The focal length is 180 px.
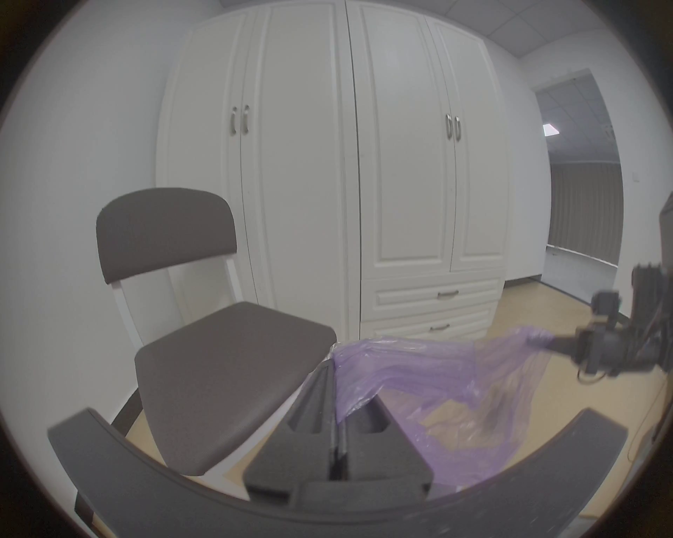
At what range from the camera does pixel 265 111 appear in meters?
0.47

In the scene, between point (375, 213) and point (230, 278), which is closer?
point (230, 278)

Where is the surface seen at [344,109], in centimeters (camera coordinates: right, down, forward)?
(2.9, -54.8, 49.3)

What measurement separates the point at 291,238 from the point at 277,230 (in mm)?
56

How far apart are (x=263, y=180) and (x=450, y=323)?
3.296 feet

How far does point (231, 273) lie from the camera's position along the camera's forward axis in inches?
21.10

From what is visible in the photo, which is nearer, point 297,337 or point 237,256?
point 297,337

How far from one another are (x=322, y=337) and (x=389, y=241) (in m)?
0.43

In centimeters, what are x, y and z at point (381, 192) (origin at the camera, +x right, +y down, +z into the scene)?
(15.8, -26.8, 58.8)

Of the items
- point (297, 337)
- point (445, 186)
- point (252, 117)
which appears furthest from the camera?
point (445, 186)

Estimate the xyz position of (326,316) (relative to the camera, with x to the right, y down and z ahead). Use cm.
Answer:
(-4.0, 18.4, 70.7)

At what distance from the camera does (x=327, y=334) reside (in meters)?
0.38

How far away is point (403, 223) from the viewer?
62.7cm

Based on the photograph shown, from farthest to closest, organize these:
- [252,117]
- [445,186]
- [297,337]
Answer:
[445,186] → [252,117] → [297,337]

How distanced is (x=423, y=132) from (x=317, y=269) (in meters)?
0.65

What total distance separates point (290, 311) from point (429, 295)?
1.912 ft

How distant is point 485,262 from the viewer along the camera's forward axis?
2.311 feet

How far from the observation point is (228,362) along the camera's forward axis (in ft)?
0.93

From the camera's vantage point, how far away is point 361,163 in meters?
0.55

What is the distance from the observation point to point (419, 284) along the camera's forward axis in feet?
2.29

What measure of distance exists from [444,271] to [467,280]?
0.483ft

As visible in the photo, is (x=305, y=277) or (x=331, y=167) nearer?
(x=331, y=167)

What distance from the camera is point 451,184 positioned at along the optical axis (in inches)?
23.41
